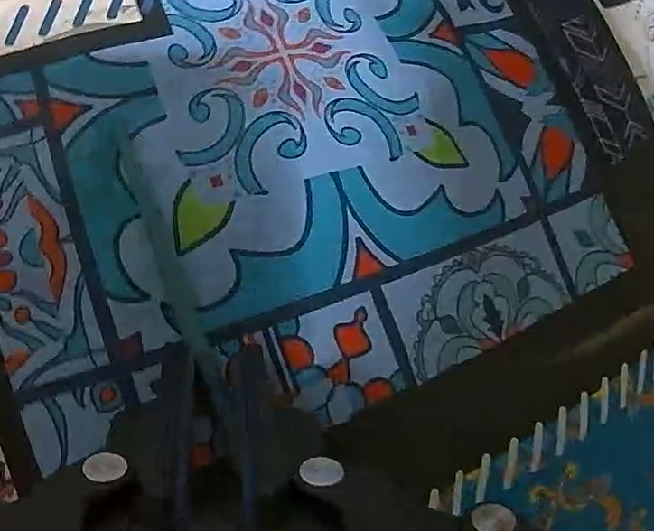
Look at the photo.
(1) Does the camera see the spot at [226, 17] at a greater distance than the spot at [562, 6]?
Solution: No.
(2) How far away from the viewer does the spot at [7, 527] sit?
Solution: 6.3cm.
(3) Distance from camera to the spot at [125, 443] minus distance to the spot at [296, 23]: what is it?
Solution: -7.1cm.
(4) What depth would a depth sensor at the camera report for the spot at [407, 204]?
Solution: 15.5cm.
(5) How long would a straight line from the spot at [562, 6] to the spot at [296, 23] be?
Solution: 11.1cm.
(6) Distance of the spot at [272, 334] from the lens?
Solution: 13.4cm.
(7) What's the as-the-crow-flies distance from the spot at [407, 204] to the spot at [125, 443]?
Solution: 10.1cm.
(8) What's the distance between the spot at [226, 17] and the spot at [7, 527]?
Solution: 14.2cm.
